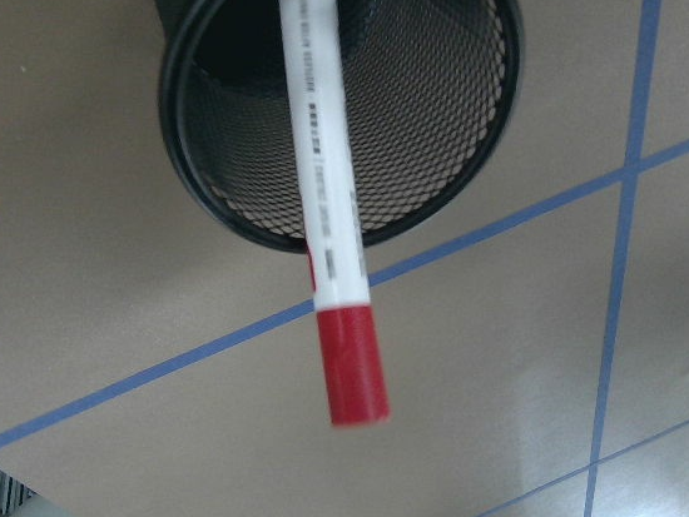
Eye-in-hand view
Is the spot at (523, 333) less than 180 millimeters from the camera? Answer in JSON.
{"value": false}

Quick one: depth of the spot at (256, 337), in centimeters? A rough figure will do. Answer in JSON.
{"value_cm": 35}

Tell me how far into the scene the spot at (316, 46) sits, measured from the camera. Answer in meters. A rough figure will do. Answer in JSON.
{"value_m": 0.14}

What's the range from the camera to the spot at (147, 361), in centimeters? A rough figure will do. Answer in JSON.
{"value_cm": 34}

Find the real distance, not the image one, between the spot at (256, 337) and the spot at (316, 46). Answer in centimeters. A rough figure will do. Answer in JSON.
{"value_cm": 23}

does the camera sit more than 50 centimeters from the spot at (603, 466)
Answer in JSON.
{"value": true}

